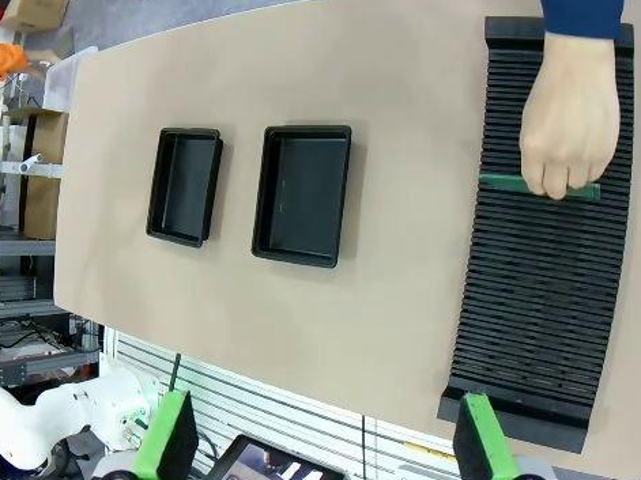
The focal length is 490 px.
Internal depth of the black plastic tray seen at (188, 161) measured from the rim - 0.03m
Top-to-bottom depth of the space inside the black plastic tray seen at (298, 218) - 0.03m
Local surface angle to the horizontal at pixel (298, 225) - 0 degrees
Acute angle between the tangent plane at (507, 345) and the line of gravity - 89 degrees
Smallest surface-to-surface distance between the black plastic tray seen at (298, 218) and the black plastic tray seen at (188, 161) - 0.09m
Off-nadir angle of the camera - 30 degrees
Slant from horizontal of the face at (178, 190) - 2 degrees
